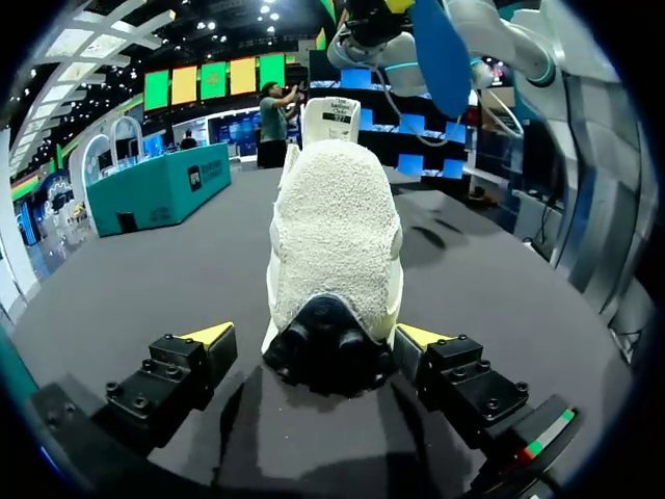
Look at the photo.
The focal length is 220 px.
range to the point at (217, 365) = 3.2 inches
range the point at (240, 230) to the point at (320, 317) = 10.8 inches
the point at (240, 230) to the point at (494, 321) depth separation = 7.2 inches
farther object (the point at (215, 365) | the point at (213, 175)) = the point at (213, 175)
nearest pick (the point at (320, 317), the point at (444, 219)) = the point at (320, 317)
